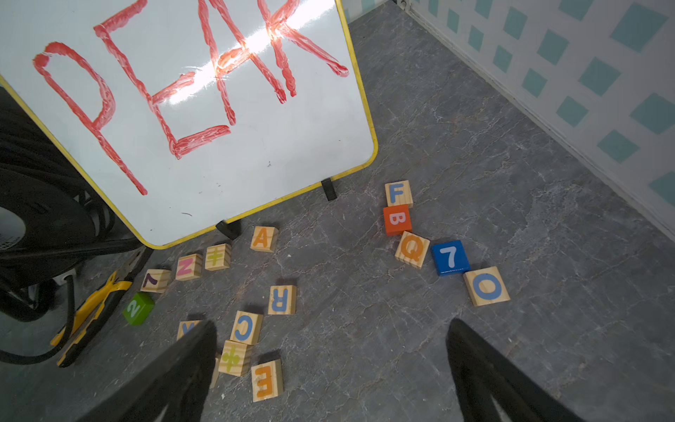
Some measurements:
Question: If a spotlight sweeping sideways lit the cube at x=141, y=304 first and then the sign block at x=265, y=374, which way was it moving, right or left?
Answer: right

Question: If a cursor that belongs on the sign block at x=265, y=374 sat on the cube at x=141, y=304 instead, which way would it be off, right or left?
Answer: left

